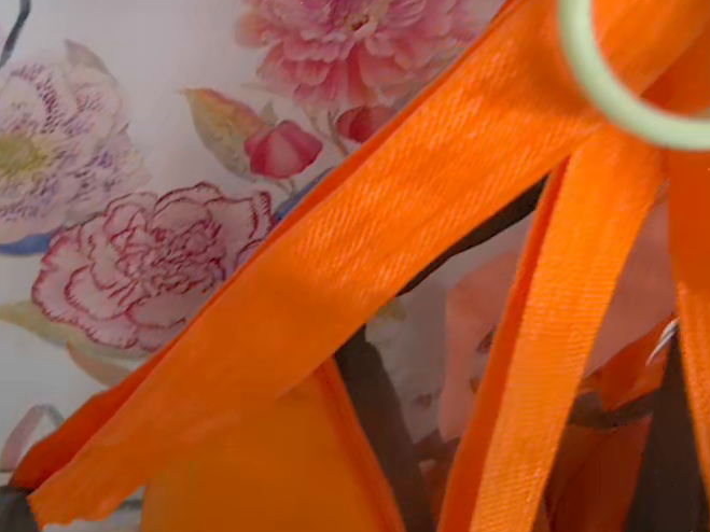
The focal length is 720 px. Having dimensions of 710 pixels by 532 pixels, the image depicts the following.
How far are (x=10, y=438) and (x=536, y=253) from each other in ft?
1.498

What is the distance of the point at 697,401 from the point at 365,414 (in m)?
0.219

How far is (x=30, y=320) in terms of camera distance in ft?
1.506

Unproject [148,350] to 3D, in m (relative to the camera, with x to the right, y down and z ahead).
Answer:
(-0.133, 0.047, 0.499)

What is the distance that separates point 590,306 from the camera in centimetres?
17.0

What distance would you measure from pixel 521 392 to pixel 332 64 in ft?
0.824

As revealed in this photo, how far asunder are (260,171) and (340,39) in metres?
0.092

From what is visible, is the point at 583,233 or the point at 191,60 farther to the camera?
the point at 191,60

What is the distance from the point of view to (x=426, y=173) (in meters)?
0.133

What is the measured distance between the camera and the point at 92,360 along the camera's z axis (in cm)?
49.3

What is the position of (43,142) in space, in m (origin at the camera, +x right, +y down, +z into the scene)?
(-0.159, -0.062, 0.380)

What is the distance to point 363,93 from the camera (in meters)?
0.401

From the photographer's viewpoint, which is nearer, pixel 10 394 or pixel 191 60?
pixel 191 60

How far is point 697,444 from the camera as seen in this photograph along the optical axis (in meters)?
0.199

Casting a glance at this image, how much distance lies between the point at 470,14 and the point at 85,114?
208 millimetres

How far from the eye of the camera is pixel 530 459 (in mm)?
181

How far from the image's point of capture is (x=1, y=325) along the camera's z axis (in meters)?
0.457

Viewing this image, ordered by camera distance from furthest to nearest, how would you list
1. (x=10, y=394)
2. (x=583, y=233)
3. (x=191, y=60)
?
(x=10, y=394) > (x=191, y=60) > (x=583, y=233)

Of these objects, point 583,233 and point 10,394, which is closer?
point 583,233

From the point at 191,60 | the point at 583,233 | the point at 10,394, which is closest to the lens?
the point at 583,233

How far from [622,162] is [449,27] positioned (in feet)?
0.822

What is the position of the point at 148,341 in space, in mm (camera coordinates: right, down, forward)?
(-132, 41, 495)

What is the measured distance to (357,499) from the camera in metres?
0.385
